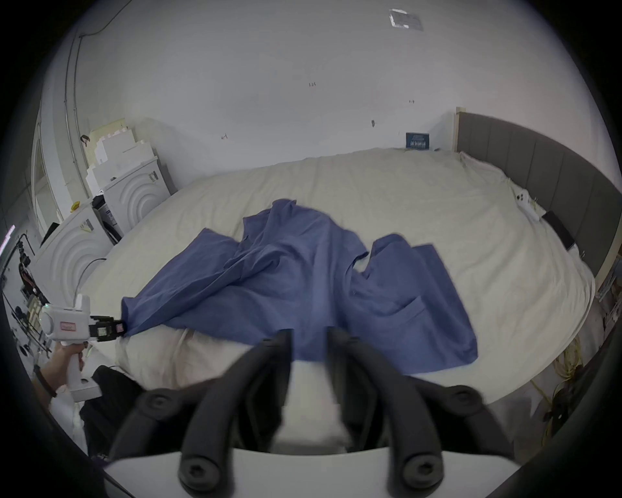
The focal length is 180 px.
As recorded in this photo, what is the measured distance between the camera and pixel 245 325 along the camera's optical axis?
0.256m

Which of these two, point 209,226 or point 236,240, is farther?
point 209,226

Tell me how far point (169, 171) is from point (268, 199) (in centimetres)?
132.5

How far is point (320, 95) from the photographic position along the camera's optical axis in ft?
2.813

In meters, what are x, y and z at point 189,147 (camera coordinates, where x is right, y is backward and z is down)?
(-0.925, -1.064, -0.777)

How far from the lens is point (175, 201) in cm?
87.8

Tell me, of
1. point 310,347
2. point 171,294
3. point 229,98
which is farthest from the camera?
point 229,98

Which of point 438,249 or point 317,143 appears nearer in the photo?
point 438,249

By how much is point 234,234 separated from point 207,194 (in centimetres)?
52.7

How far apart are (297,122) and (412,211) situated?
952 mm

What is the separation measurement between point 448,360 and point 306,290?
0.235 meters

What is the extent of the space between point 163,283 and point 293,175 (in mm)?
637

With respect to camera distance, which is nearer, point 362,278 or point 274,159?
point 362,278

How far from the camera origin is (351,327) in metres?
0.228

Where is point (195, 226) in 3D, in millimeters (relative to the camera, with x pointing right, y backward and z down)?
(-399, -551, -80)

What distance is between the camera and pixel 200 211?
0.640m

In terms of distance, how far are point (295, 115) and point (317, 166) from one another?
1.545 ft

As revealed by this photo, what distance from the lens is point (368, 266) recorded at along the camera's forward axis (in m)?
0.300

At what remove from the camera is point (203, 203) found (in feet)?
2.326

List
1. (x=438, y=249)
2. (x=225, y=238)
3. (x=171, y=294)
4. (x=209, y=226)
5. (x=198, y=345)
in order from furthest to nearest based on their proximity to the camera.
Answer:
(x=209, y=226), (x=225, y=238), (x=438, y=249), (x=171, y=294), (x=198, y=345)

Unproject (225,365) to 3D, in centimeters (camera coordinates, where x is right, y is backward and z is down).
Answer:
(-12.4, -21.5, 16.8)

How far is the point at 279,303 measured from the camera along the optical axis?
0.919 feet

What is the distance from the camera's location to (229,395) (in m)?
0.048
